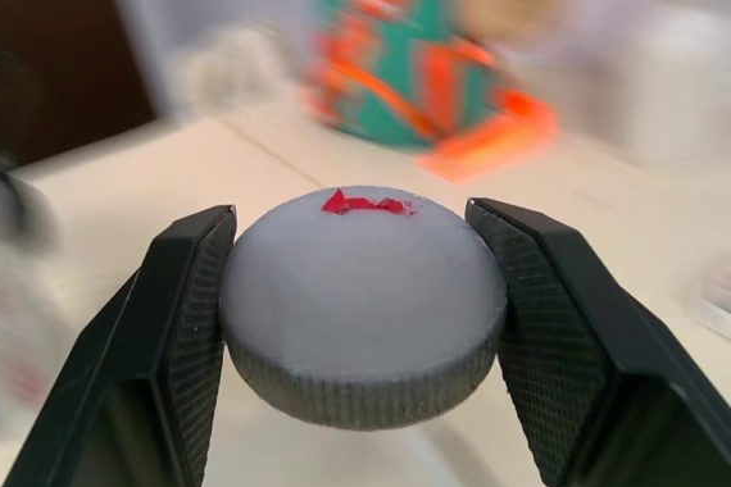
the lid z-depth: 75 millimeters
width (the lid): 44 millimeters
